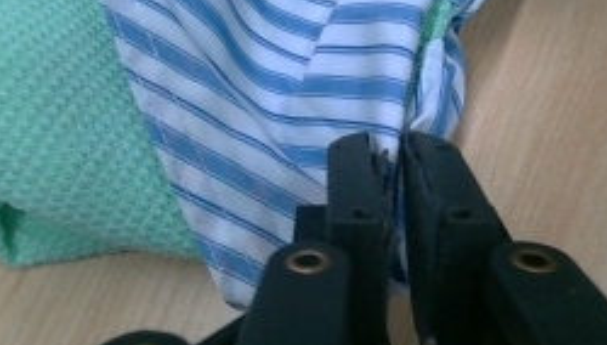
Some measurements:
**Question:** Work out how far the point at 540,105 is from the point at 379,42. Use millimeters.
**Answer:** Approximately 50 millimetres.

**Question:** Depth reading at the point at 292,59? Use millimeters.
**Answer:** Approximately 115 millimetres.

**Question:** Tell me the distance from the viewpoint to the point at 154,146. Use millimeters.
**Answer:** Approximately 97 millimetres.

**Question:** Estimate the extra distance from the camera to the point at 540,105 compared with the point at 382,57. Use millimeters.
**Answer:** Approximately 25 millimetres.

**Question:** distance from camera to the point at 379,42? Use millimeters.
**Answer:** Approximately 102 millimetres.

